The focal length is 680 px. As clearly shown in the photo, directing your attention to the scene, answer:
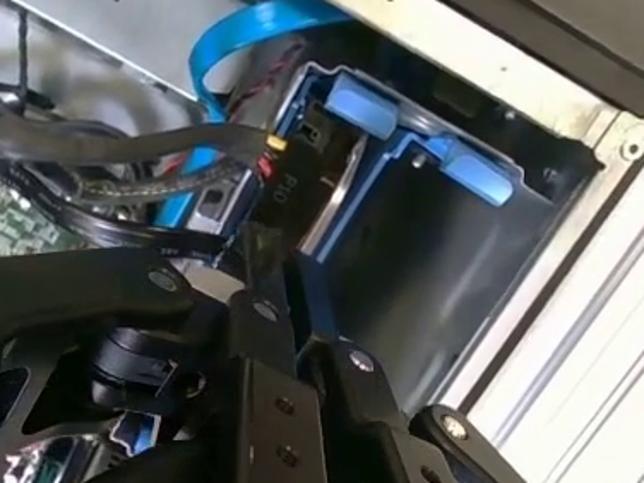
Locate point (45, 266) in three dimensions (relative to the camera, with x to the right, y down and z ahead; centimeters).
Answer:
(-4.1, 0.4, 9.7)

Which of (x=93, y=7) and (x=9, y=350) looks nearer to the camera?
(x=9, y=350)

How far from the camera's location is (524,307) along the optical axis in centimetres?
16.7

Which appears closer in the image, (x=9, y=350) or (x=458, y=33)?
(x=9, y=350)

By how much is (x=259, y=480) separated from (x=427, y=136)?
13.2 centimetres

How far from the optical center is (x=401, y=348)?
0.218m

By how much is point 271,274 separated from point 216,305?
0.82 inches

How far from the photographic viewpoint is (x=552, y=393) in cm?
34.8

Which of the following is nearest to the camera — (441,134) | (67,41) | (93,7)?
(441,134)

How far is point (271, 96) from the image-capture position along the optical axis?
173 millimetres

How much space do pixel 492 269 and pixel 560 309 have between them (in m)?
0.167

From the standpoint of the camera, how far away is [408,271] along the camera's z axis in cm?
24.7

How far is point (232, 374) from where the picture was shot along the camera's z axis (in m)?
0.097

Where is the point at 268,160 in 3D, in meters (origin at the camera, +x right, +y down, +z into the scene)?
(-0.013, -0.019, 0.165)

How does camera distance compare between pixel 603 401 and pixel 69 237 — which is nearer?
pixel 69 237

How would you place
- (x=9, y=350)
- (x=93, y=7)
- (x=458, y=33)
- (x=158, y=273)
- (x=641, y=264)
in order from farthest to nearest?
(x=641, y=264) → (x=93, y=7) → (x=458, y=33) → (x=158, y=273) → (x=9, y=350)

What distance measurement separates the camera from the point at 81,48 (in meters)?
0.296

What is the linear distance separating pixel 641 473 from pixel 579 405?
0.054 meters

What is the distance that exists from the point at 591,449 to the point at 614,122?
9.96 inches

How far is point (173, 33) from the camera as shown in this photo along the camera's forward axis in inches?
8.29

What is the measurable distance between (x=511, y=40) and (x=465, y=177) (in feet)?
0.103

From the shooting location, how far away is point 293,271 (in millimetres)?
157

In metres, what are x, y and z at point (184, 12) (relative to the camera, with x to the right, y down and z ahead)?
(-0.042, -0.070, 0.210)
